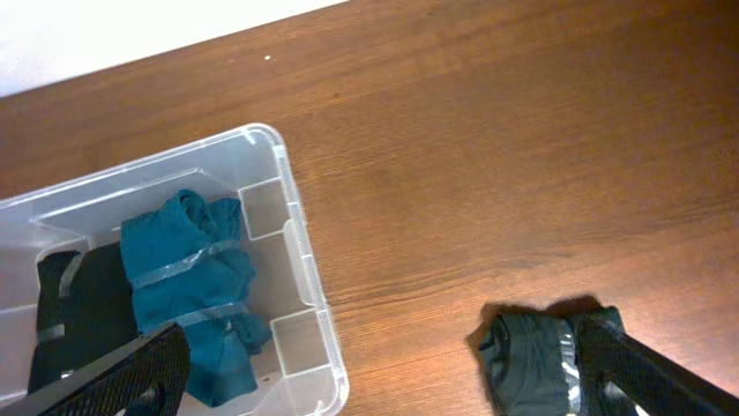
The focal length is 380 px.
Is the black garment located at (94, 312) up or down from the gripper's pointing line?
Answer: down
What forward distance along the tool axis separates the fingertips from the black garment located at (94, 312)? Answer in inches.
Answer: 10.0 in
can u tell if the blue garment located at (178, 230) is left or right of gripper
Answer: left
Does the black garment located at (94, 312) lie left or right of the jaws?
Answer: left
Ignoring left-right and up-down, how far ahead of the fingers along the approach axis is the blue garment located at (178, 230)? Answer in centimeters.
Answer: 28.2 cm
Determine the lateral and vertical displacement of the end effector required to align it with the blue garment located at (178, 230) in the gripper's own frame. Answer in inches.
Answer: 8.1 in to the left, 4.7 in down
